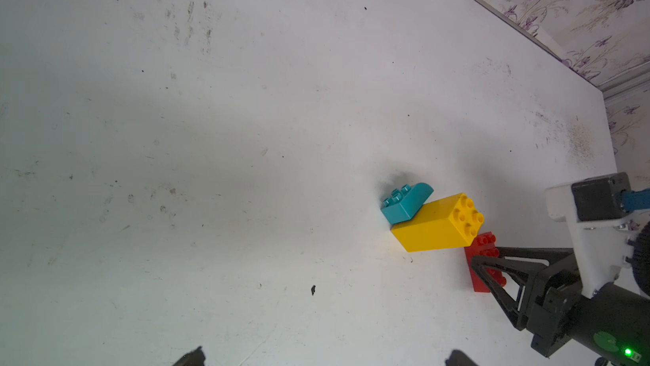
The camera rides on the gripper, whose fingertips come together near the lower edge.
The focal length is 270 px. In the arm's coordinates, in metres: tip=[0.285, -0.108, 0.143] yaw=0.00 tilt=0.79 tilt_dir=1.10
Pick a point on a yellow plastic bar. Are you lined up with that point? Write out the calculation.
Yellow plastic bar: at (435, 223)
Where the gripper would land, going straight down: (255, 316)
Error right in the image ≈ 0.142 m
Error up in the image ≈ 0.073 m
Image right, in the arm's axes = (cos(yaw), sin(yaw)) = (cos(0.00), sin(0.00)) = (1.000, 0.000)
Image up, in the arm's axes = (-sin(yaw), cos(yaw)) = (0.000, 1.000)
Move = error right × image right + error up × image up = 0.142 × (1.000, 0.000) + 0.073 × (0.000, 1.000) = (0.142, 0.073) m
Target = tip + move = (0.285, -0.108) + (0.142, 0.073) = (0.427, -0.035) m
Distance to move = √(0.142² + 0.073²) = 0.160 m
Lined up (within 0.02 m)? 0.160 ≥ 0.02, so no
